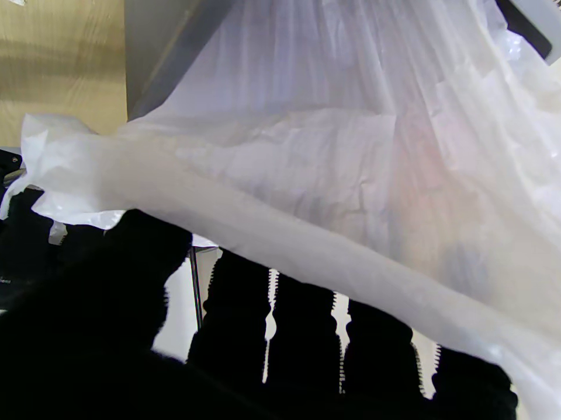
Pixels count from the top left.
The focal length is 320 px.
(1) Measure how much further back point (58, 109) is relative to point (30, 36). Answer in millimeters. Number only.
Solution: 191
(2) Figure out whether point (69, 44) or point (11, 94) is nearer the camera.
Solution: point (69, 44)
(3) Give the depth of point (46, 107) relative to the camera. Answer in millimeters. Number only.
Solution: 590
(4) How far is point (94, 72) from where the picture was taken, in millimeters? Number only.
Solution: 511
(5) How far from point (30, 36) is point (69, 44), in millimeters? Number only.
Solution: 45
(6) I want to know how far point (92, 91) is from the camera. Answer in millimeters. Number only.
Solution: 562
